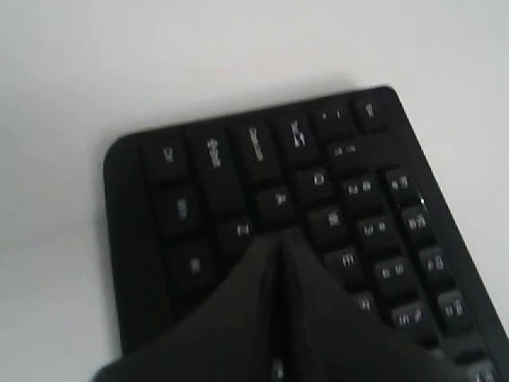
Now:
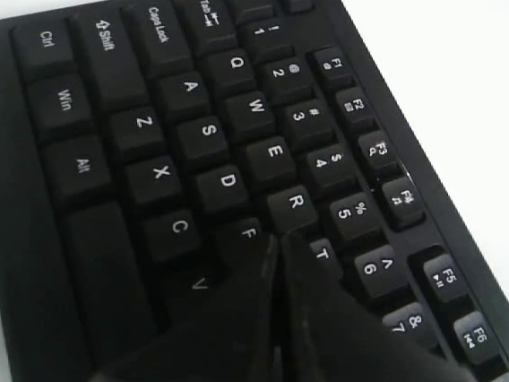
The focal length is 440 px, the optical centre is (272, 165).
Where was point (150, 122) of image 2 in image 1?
[247, 231]
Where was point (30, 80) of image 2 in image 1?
[156, 190]
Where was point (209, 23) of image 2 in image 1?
[297, 144]
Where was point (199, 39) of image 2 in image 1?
[289, 158]
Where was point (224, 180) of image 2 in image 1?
hidden
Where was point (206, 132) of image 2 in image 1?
hidden
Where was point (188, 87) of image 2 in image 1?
[278, 200]
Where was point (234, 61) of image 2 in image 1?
[316, 178]
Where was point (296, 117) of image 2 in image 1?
[366, 230]
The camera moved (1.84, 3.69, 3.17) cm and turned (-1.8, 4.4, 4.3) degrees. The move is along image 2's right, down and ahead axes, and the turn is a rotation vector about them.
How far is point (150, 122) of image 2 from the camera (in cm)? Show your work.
In image 1: (247, 231)
Lens distortion: small
Without the rotation = (247, 231) rotated by (1.8, -4.4, -4.3) degrees = (218, 220)
Disparity in y = 220 - 122 = 98 px
Pixels from centre = 220 - 165 = 55 px
Depth = (focal length * move down - pixels from centre * move ahead) / disparity = (440 * 3.69 - 55 * 3.17) / 98 = (1623.6 - 174.35) / 98 = 1449.25 / 98 = 14.8 cm
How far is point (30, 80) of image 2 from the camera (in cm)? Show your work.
In image 1: (156, 190)
Lens distortion: small
Without the rotation = (156, 190) rotated by (1.8, -4.4, -4.3) degrees = (121, 187)
Disparity in y = 187 - 80 = 107 px
Pixels from centre = 187 - 165 = 22 px
Depth = (focal length * move down - pixels from centre * move ahead) / disparity = (440 * 3.69 - 22 * 3.17) / 107 = (1623.6 - 69.74) / 107 = 1553.86 / 107 = 14.5 cm
